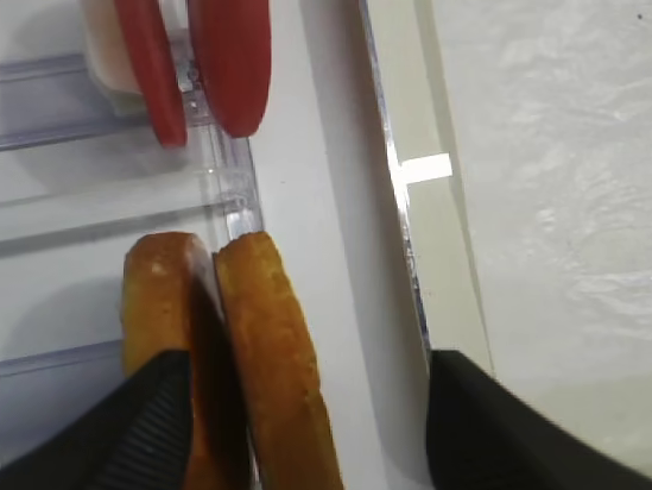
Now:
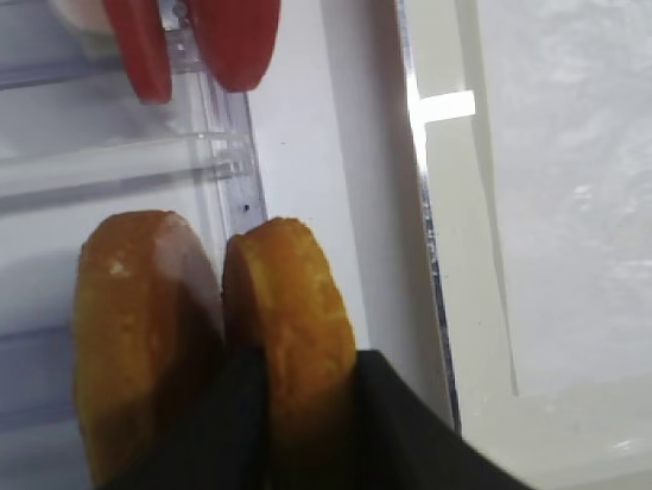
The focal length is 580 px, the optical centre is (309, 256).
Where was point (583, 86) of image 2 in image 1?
[540, 125]
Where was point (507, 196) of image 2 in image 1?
[479, 221]
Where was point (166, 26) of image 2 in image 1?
[182, 88]
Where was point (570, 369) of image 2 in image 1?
[547, 375]
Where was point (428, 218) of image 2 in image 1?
[407, 238]
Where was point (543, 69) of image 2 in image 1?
[503, 112]
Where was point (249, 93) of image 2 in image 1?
[251, 138]
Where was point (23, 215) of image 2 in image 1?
[60, 249]
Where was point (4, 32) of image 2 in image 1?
[47, 98]
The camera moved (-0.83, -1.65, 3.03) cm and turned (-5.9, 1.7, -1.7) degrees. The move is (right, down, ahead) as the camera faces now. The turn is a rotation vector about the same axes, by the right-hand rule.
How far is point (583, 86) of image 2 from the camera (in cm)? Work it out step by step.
Match in image 1: (540, 125)
Lens distortion: small
Corrected for the turn = (540, 125) rotated by (5.9, -1.7, 1.7) degrees = (531, 69)
Shift in x = 531 - 583 = -52 px
Pixels from centre = 531 - 309 = 222 px
Depth = (focal length * move right - pixels from centre * move ahead) / shift = (580 * (-0.83) - 222 * 3.03) / (-52) = (-481.4 - 672.66) / (-52) = -1154.06 / (-52) = 22.2 cm
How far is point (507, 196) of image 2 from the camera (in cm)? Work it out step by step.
Match in image 1: (479, 221)
Lens distortion: small
Corrected for the turn = (479, 221) rotated by (5.9, -1.7, 1.7) degrees = (464, 166)
Shift in x = 464 - 507 = -43 px
Pixels from centre = 464 - 309 = 155 px
Depth = (focal length * move right - pixels from centre * move ahead) / shift = (580 * (-0.83) - 155 * 3.03) / (-43) = (-481.4 - 469.65) / (-43) = -951.05 / (-43) = 22.1 cm
